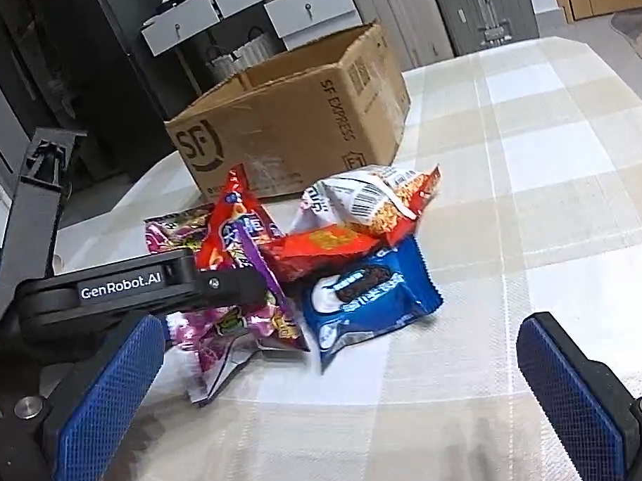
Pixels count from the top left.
Question: Does the purple bag at x=243, y=328 appear to the left or to the right of the blue cookie pack in the frame?
Answer: Left

Question: Would you say the blue cookie pack is narrower than 3 inches?
Answer: Yes

